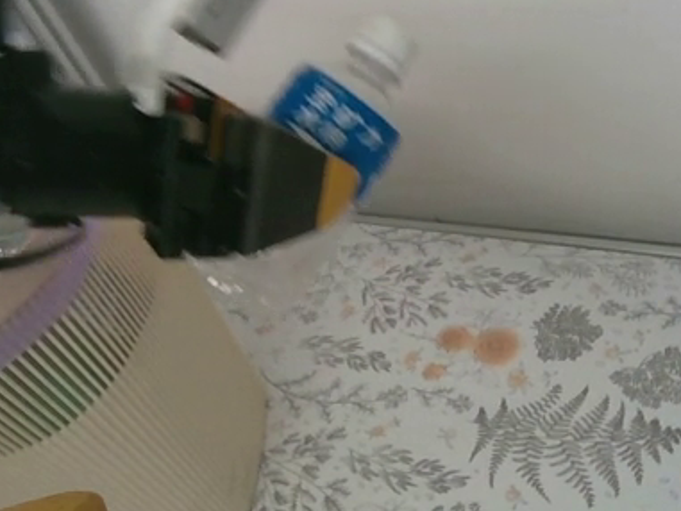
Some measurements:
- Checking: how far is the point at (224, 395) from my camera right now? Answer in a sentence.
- The image puts the point at (224, 395) at a depth of 0.546 m.
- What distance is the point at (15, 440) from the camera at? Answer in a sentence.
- In this image, the depth of the point at (15, 440) is roughly 0.414 m.
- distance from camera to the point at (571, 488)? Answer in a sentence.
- The point at (571, 488) appears at a camera distance of 0.481 m.
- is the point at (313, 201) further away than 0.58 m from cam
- Nope.
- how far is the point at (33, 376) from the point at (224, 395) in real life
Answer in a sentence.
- A straight line from the point at (224, 395) to the point at (33, 376) would be 0.176 m long.
